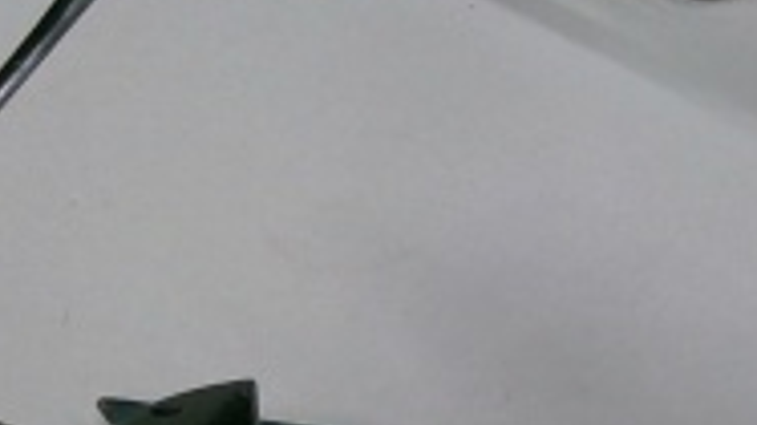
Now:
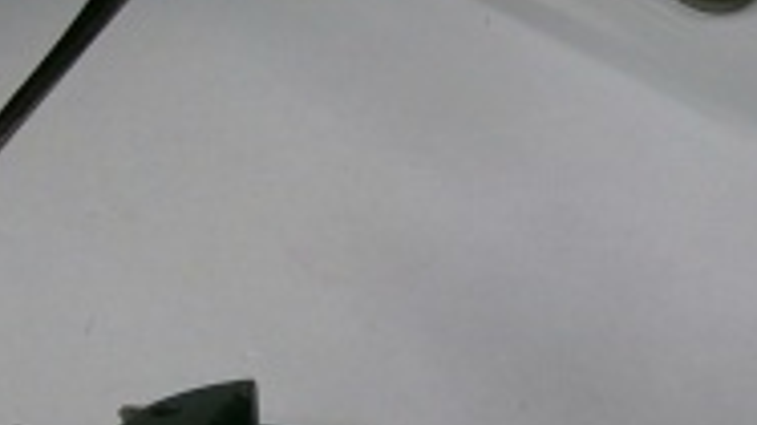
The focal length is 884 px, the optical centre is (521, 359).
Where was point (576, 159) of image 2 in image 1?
[562, 147]
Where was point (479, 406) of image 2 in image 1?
[463, 397]
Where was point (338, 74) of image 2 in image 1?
[320, 61]
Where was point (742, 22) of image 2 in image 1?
[730, 7]
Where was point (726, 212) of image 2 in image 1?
[713, 200]
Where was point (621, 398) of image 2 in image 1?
[606, 388]
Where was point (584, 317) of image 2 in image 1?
[570, 306]
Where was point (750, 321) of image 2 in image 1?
[737, 310]
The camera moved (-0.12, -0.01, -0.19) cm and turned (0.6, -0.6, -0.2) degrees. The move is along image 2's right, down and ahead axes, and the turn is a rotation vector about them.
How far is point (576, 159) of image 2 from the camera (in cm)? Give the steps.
In image 1: (562, 147)
Lens distortion: small
Corrected for the turn = (562, 147) rotated by (-0.6, 0.6, 0.2) degrees = (572, 157)
Parallax in x = 572 − 576 = -4 px, too small to triangulate
Estimated depth ≈ 18.3 cm
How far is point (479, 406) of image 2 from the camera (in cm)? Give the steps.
In image 1: (463, 397)
Lens distortion: small
Corrected for the turn = (463, 397) rotated by (-0.6, 0.6, 0.2) degrees = (472, 406)
Parallax in x = 472 − 479 = -7 px, too small to triangulate
Estimated depth ≈ 14.9 cm
